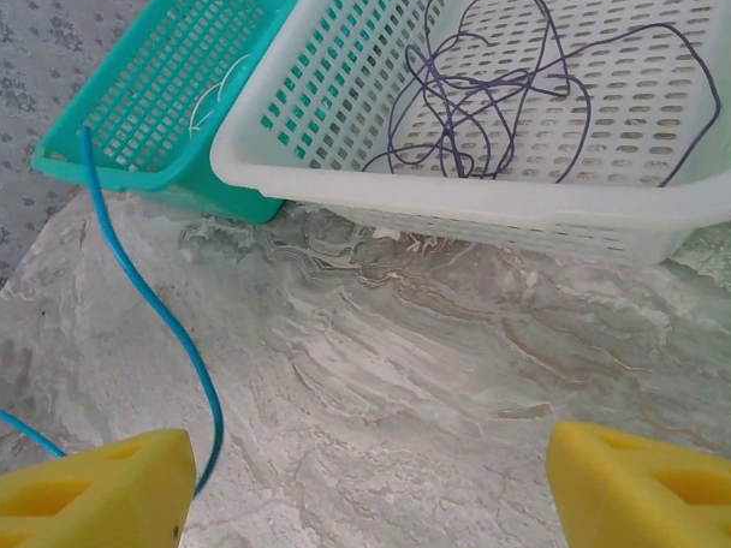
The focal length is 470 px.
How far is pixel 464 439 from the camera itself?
0.23m

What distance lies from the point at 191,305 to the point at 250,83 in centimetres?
18.7

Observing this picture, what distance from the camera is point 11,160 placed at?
62.4cm

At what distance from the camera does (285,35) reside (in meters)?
0.29

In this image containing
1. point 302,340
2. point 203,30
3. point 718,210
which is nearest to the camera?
point 718,210

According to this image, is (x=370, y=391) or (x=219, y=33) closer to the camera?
(x=370, y=391)

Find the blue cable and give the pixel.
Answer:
(148, 293)

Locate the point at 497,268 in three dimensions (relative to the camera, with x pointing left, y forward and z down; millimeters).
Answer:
(-74, 264, -3)

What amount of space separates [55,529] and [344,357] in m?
0.23

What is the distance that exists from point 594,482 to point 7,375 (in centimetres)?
56.5

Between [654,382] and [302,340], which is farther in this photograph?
[302,340]

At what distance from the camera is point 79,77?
2.237 feet

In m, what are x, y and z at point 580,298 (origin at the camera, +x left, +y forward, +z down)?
(-0.107, 0.234, 0.012)

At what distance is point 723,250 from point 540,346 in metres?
0.09

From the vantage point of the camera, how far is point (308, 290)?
1.070 feet

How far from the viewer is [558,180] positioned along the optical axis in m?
0.26

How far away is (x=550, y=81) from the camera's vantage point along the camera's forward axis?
301mm

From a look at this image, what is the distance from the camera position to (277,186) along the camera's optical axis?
0.721 ft
